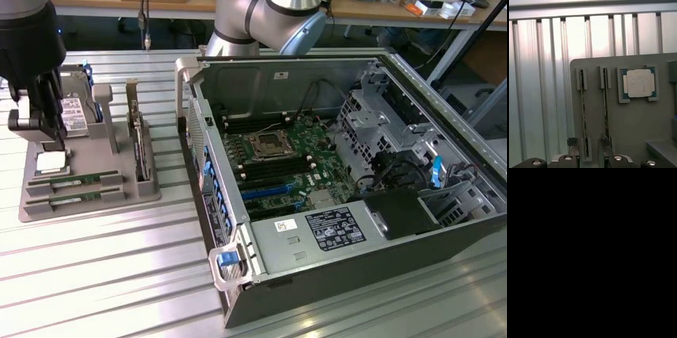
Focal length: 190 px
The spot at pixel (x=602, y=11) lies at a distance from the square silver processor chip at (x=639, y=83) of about 13 cm.
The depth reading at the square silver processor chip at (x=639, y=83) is 30 cm.
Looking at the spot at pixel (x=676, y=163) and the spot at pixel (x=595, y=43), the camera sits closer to the spot at pixel (x=676, y=163).
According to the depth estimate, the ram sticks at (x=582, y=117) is 30 cm from the camera.
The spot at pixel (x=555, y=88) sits 31 cm from the camera.
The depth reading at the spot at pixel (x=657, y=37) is 33 cm.
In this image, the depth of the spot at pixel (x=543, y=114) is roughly 31 cm.
